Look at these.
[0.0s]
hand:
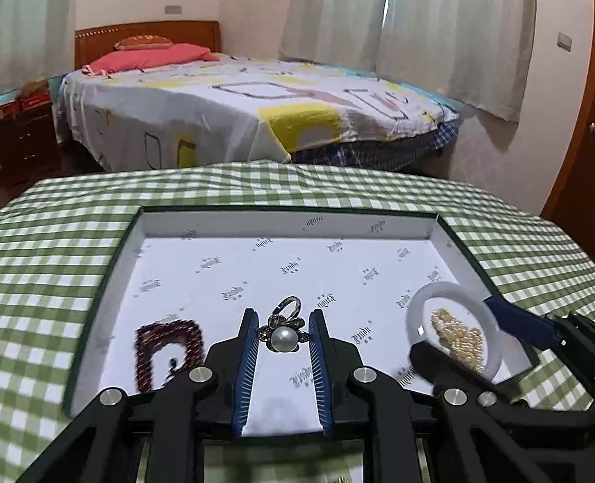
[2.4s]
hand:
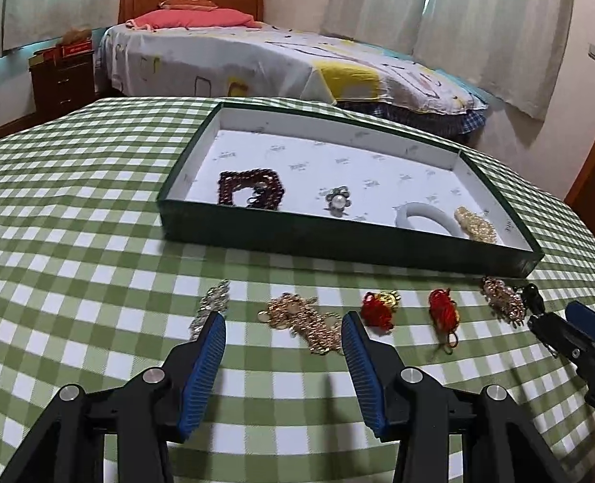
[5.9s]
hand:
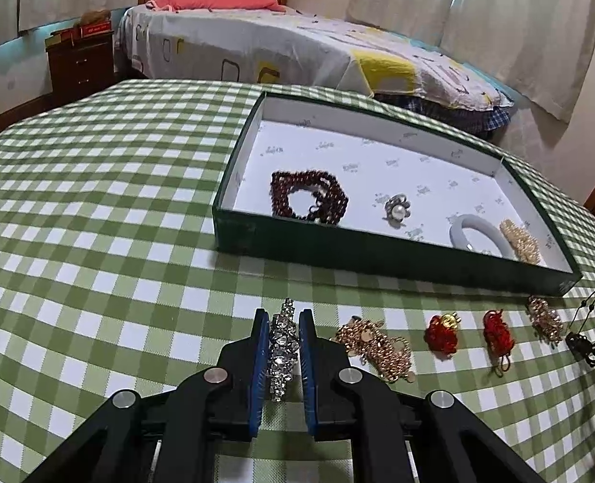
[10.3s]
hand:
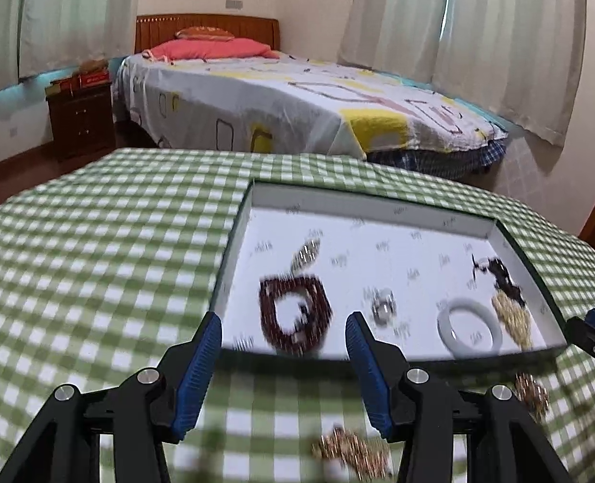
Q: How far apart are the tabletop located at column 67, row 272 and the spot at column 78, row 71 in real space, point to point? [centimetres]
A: roughly 199.8 centimetres
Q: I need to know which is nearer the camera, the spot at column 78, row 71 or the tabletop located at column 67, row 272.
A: the tabletop located at column 67, row 272
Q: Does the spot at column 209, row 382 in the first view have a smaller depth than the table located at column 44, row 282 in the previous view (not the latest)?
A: yes
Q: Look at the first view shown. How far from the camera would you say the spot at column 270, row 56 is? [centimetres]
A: roughly 205.1 centimetres
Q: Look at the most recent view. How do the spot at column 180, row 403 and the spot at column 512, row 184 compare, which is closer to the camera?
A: the spot at column 180, row 403
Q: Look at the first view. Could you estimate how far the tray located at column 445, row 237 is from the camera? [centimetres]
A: roughly 30.6 centimetres
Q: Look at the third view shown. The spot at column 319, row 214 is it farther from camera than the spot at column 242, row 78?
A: no
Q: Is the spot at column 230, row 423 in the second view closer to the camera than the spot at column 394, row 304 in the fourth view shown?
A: yes
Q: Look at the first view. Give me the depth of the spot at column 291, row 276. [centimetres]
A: roughly 26.1 centimetres
